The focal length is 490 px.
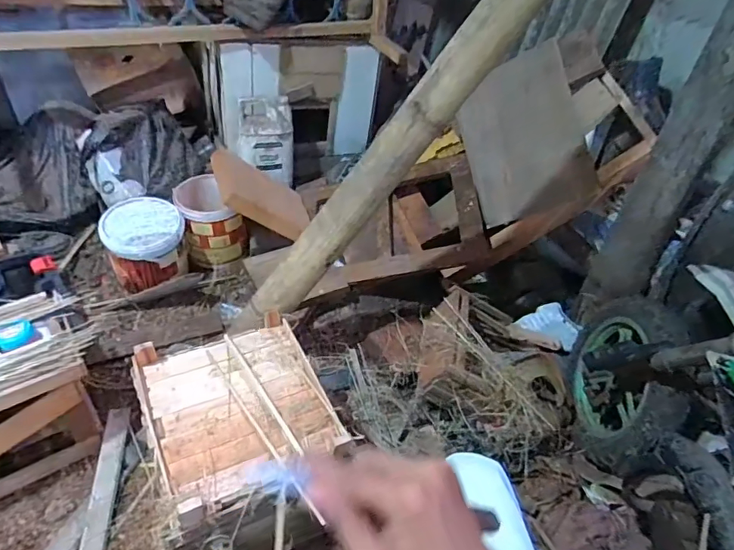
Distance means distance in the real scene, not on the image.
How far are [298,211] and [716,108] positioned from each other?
0.961 meters

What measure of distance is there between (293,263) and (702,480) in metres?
0.711

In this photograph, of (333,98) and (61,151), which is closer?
(61,151)

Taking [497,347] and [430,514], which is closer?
[430,514]

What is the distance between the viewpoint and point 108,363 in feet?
3.469

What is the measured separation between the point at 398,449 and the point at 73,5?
161.1 cm

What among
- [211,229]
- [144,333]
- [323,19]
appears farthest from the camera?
[323,19]

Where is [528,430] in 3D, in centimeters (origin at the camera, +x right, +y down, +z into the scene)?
(30.7, 29.5, 92.6)

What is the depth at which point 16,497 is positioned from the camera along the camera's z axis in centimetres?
84.7

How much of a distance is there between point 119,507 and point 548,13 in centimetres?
175.4

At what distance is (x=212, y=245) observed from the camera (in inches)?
49.65

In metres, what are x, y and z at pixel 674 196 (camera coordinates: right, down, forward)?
(0.652, -0.166, 1.037)

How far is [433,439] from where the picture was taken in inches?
37.63

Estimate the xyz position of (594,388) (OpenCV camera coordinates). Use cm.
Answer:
(47.8, 23.9, 102.7)

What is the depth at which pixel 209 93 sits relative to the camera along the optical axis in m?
1.533

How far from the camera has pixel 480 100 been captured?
128.1 centimetres

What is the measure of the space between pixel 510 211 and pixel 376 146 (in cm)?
53.2

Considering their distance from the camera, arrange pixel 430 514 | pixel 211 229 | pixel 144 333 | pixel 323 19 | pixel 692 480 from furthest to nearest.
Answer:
pixel 323 19 → pixel 211 229 → pixel 144 333 → pixel 692 480 → pixel 430 514

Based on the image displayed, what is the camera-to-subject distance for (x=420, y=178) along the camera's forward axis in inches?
53.83

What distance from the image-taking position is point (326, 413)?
0.726 meters

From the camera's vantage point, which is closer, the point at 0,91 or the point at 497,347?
the point at 497,347

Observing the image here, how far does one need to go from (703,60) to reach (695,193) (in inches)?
10.09

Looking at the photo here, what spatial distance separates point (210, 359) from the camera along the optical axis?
30.43 inches
